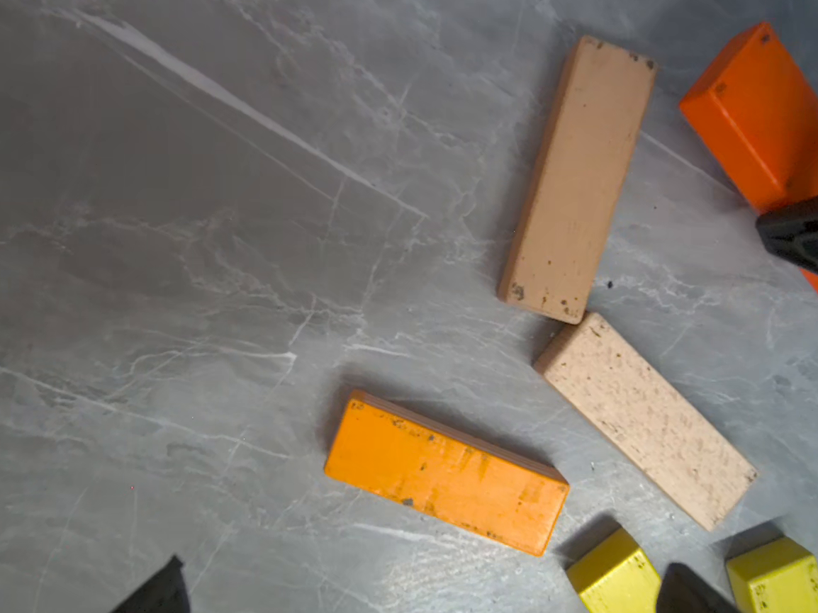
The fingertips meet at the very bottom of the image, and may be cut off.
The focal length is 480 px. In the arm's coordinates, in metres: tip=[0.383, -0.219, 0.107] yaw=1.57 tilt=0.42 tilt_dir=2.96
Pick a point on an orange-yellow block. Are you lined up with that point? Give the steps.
Orange-yellow block: at (396, 455)
Going straight down, the gripper lands at: (411, 462)
Offset right in the picture: about -0.005 m
Offset up in the picture: about 0.003 m
Picture right, in the arm's axes = (cos(yaw), sin(yaw)) = (cos(1.57), sin(1.57)) = (0.001, 1.000)
Picture up, in the arm's axes = (-sin(yaw), cos(yaw)) = (-1.000, 0.001)
Move = offset right * picture right + offset up * picture up = -0.005 * (0.001, 1.000) + 0.003 * (-1.000, 0.001) = (-0.003, -0.005) m
New position = tip + move = (0.383, -0.219) + (-0.003, -0.005) = (0.380, -0.224) m
Distance to move = sqrt((-0.003)^2 + (-0.005)^2) = 0.006 m
Lined up (within 0.02 m)? 0.006 < 0.02, so yes
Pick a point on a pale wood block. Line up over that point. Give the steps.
Pale wood block: at (595, 369)
Going straight down, the gripper lands at: (411, 462)
Offset right in the picture: about 0.066 m
Offset up in the picture: about 0.030 m
Picture right, in the arm's axes = (cos(yaw), sin(yaw)) = (cos(1.57), sin(1.57)) = (0.001, 1.000)
Picture up, in the arm's axes = (-sin(yaw), cos(yaw)) = (-1.000, 0.001)
Move = offset right * picture right + offset up * picture up = 0.066 * (0.001, 1.000) + 0.030 * (-1.000, 0.001) = (-0.030, 0.066) m
New position = tip + move = (0.383, -0.219) + (-0.030, 0.066) = (0.353, -0.153) m
Distance to move = sqrt((-0.030)^2 + 0.066^2) = 0.072 m
Lined up already (within 0.02 m)? 0.072 >= 0.02, so no
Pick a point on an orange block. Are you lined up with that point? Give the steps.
Orange block: at (751, 106)
Going straight down, the gripper lands at: (411, 462)
Offset right in the picture: about 0.105 m
Offset up in the picture: about 0.109 m
Picture right, in the arm's axes = (cos(yaw), sin(yaw)) = (cos(1.57), sin(1.57)) = (0.001, 1.000)
Picture up, in the arm's axes = (-sin(yaw), cos(yaw)) = (-1.000, 0.001)
Move = offset right * picture right + offset up * picture up = 0.105 * (0.001, 1.000) + 0.109 * (-1.000, 0.001) = (-0.109, 0.105) m
New position = tip + move = (0.383, -0.219) + (-0.109, 0.105) = (0.274, -0.114) m
Distance to move = sqrt((-0.109)^2 + 0.105^2) = 0.151 m
Lined up (within 0.02 m)? 0.151 >= 0.02, so no
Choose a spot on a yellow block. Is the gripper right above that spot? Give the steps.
Yellow block: at (775, 575)
Going straight down, the gripper lands at: (411, 462)
Offset right in the picture: about 0.139 m
Offset up in the picture: about -0.046 m
Picture right, in the arm's axes = (cos(yaw), sin(yaw)) = (cos(1.57), sin(1.57)) = (0.001, 1.000)
Picture up, in the arm's axes = (-sin(yaw), cos(yaw)) = (-1.000, 0.001)
Move = offset right * picture right + offset up * picture up = 0.139 * (0.001, 1.000) + (-0.046) * (-1.000, 0.001) = (0.046, 0.139) m
New position = tip + move = (0.383, -0.219) + (0.046, 0.139) = (0.429, -0.080) m
Distance to move = sqrt(0.046^2 + 0.139^2) = 0.146 m
Lined up (within 0.02 m)? 0.146 >= 0.02, so no
